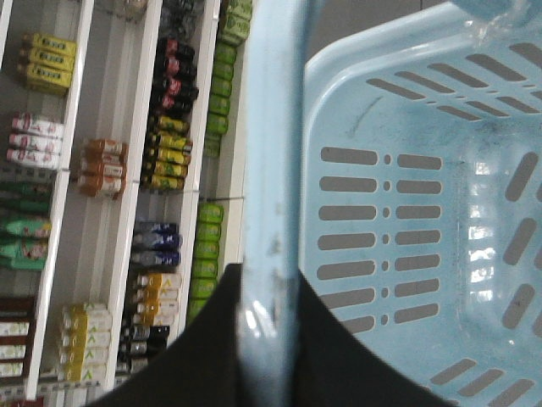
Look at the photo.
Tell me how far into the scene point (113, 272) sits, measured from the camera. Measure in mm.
approx. 1904 mm
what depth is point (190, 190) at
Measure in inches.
approx. 80 in
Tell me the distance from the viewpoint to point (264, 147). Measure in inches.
approx. 4 in
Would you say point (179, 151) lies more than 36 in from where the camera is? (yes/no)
yes
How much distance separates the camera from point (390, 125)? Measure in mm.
approx. 254 mm
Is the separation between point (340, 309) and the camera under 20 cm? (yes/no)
no
